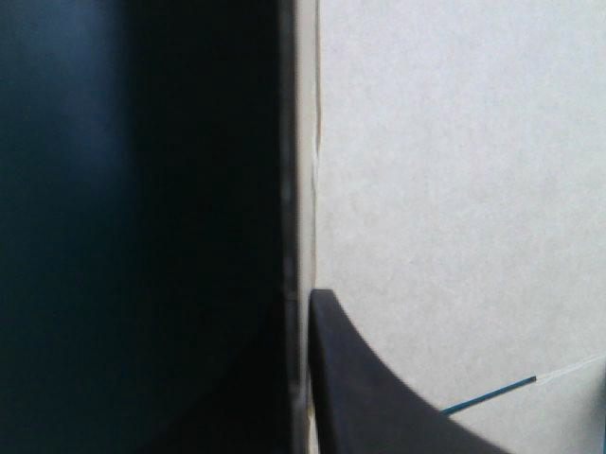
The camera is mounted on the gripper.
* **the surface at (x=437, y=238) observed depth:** 7.4 inches
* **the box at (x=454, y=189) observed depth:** 7.3 inches
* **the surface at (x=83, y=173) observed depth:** 4.9 inches
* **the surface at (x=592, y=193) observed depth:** 8.7 inches
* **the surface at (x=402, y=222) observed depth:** 7.0 inches
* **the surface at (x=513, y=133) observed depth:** 7.5 inches
